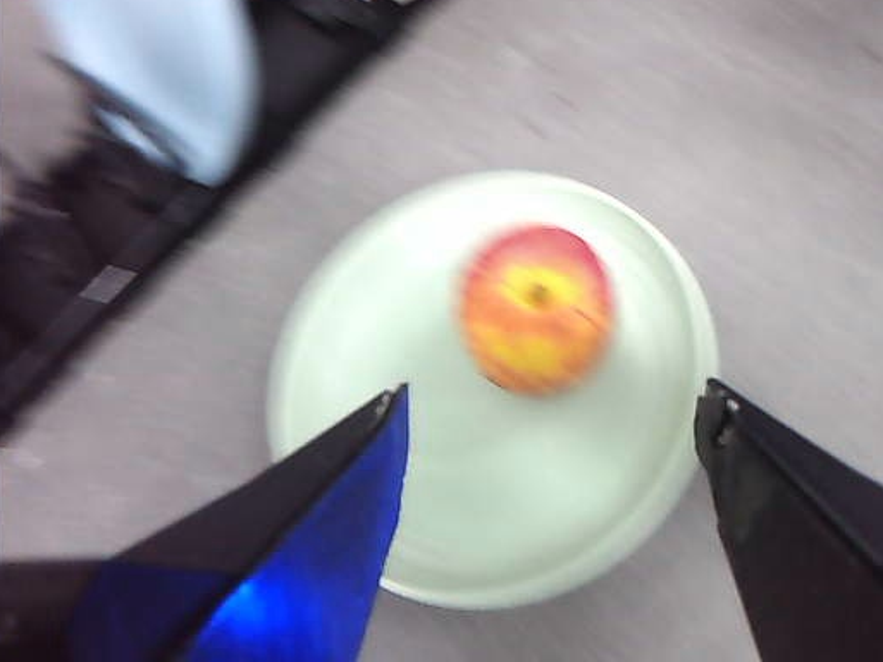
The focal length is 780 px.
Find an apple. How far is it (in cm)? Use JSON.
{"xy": [536, 310], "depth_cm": 31.3}
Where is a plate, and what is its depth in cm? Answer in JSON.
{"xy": [532, 494], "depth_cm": 34.6}
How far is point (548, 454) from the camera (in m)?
0.353
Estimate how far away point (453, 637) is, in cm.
33.3
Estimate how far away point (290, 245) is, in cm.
43.9
